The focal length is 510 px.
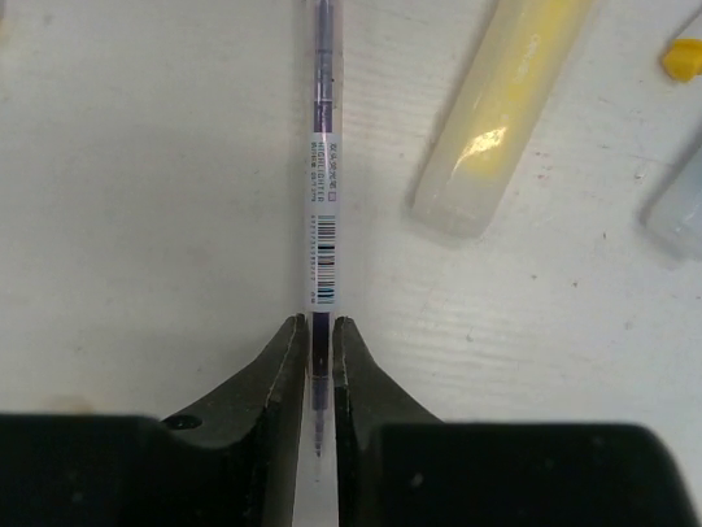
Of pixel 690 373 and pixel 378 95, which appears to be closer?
pixel 378 95

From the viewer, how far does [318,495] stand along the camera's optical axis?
170 mm

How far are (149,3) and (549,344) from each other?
6.25 inches

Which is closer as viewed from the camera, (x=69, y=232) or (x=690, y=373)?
(x=69, y=232)

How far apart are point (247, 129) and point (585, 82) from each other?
0.102 m

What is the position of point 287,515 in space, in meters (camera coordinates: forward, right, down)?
(0.105, -0.013, 0.053)

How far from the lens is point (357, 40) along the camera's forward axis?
0.482 ft

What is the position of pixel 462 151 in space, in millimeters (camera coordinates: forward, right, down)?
(143, 31, -31)

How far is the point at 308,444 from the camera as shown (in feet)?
0.531

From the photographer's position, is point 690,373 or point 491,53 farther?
point 690,373

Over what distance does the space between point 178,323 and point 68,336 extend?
0.114 feet

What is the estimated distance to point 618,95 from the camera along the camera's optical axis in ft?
0.507

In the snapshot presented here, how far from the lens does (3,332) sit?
0.154m

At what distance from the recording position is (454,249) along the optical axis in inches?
6.27

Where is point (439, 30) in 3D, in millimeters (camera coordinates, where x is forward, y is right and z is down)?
(148, 25, -67)

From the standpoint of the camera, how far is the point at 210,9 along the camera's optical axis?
0.468 ft

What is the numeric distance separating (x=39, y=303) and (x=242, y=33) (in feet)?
0.332

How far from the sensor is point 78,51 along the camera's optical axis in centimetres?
14.2

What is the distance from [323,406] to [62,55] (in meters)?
0.127

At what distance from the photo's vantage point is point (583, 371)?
169mm

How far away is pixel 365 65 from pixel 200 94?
48mm
